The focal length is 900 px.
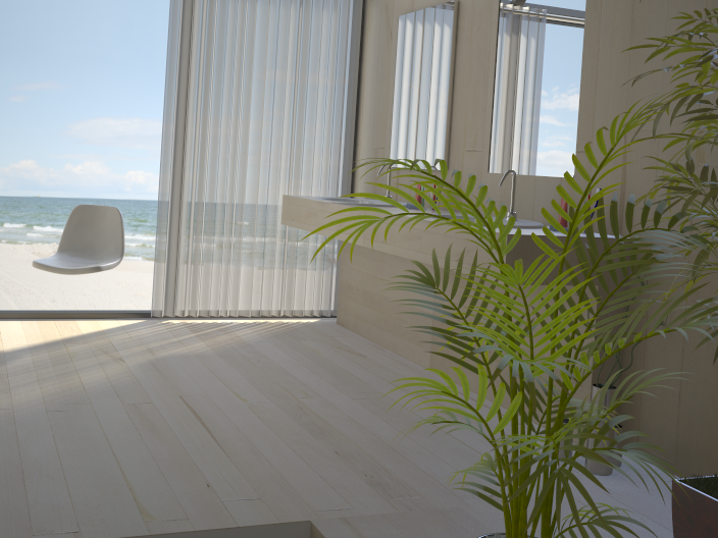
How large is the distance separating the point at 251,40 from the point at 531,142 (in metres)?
2.04

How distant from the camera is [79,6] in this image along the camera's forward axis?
14403 mm

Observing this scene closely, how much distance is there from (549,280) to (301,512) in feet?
4.03

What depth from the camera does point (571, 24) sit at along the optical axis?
368 centimetres

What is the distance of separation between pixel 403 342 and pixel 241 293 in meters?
1.18

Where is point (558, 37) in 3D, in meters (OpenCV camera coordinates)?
(0.84, -0.98, 3.76)

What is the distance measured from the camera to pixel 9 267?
14.6m

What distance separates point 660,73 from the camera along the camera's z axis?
3213mm

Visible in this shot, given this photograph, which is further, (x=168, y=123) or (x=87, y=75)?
(x=87, y=75)

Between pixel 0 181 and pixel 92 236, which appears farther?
pixel 0 181

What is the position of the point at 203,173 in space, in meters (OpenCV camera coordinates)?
(-0.90, -0.55, 5.19)

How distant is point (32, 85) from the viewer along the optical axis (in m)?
14.3

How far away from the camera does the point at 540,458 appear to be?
1680 millimetres

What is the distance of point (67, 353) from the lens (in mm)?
4296

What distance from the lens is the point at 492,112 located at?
423 centimetres

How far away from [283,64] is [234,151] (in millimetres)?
603

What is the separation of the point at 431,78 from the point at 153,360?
2.02 meters

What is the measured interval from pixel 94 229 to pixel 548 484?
12.1 feet

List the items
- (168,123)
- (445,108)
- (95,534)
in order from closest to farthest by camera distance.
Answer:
(95,534) < (445,108) < (168,123)

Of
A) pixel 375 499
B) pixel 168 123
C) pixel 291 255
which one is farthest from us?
pixel 291 255

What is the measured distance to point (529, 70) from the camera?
13.0ft

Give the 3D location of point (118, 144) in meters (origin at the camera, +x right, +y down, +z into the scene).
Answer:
(-4.03, -2.09, 14.88)

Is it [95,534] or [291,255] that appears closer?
[95,534]
